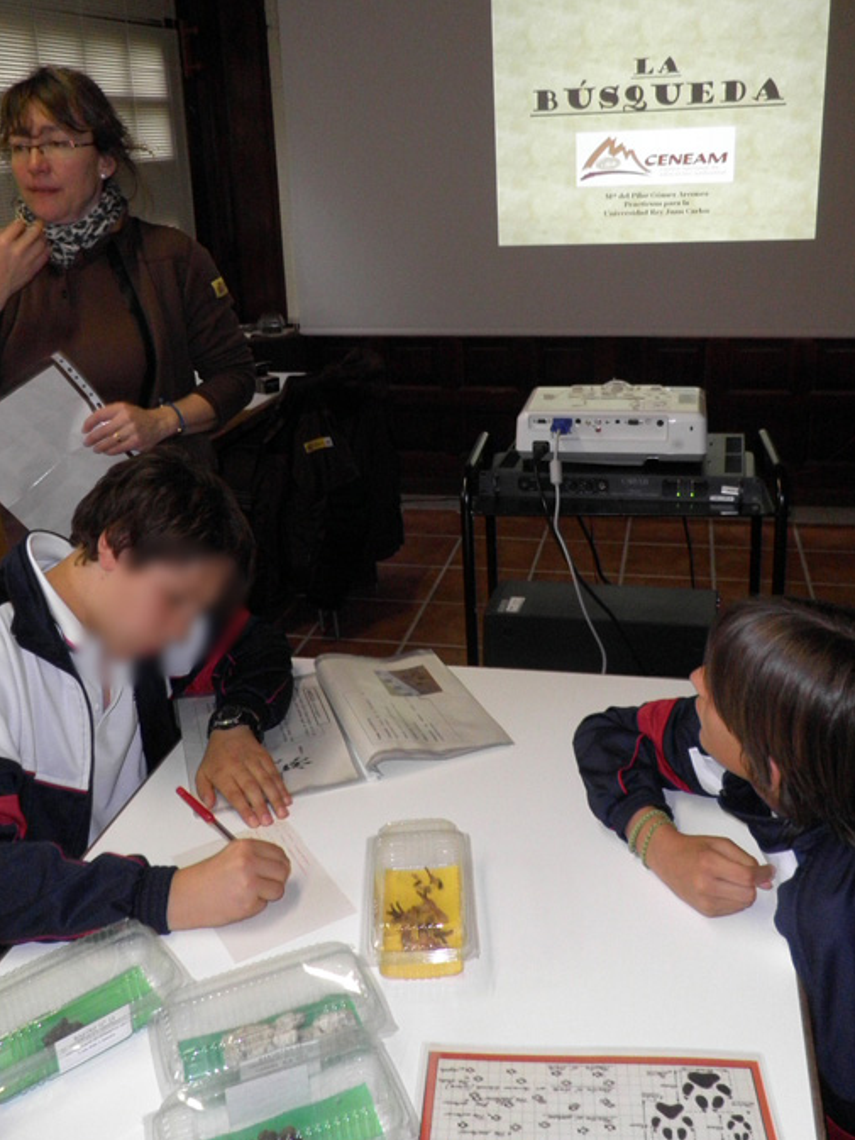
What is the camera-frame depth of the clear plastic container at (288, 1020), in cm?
88.3
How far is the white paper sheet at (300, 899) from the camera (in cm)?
105.2
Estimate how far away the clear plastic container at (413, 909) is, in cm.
103.8
